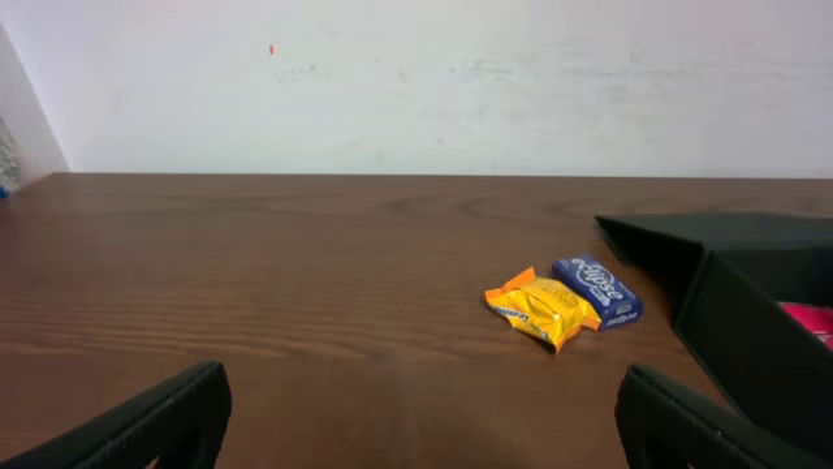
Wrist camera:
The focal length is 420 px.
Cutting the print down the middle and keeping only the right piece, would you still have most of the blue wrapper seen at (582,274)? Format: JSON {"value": "yes"}
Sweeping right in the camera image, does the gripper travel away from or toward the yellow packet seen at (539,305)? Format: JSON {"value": "toward"}
